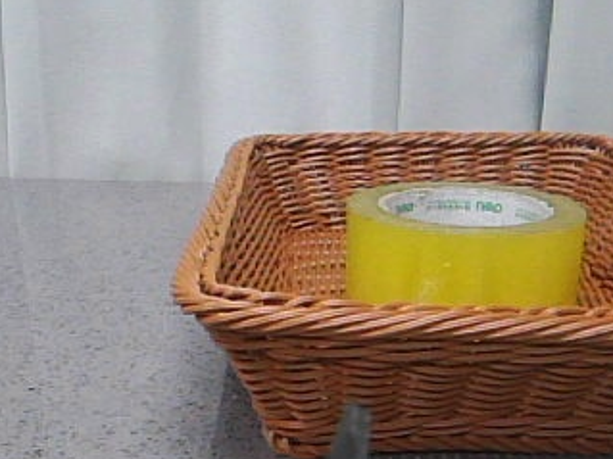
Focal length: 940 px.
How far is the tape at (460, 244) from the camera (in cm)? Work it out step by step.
True size ≈ 10.5 cm
Opposite edges: (345, 241), (582, 247)
Apparent size = sqrt((582 - 345)^2 + (247 - 241)^2) = 237 px
Depth = focal length * true size / apparent size = 940 * 10.5 / 237 = 41.6 cm
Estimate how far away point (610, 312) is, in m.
0.30
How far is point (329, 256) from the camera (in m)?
0.55
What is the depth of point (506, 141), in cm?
60.2
